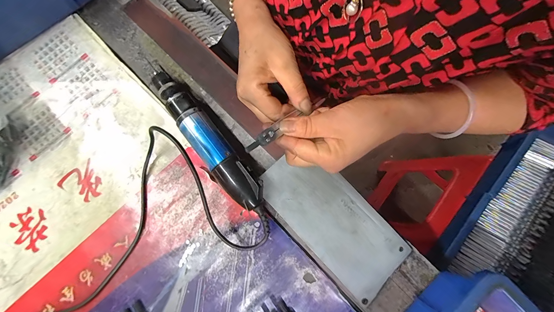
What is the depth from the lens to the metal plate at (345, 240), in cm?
30.6
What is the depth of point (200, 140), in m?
0.287
